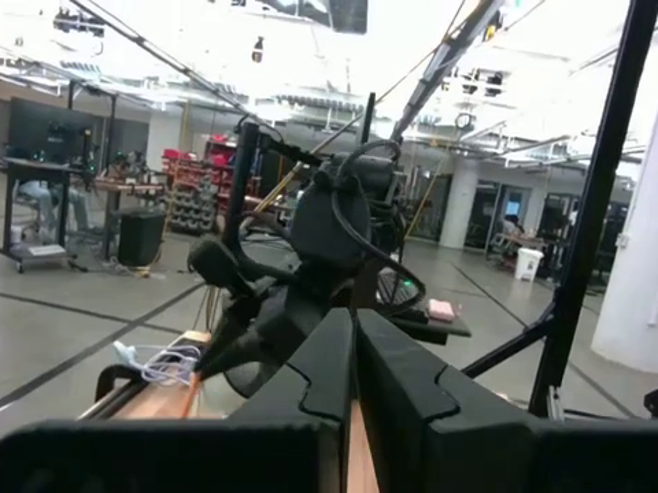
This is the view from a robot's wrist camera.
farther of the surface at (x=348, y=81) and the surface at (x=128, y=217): The surface at (x=348, y=81).
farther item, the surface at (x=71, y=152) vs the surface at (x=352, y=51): The surface at (x=352, y=51).
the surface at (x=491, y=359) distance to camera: 3 feet.
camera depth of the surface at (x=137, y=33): 14 feet.
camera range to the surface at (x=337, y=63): 15 feet.
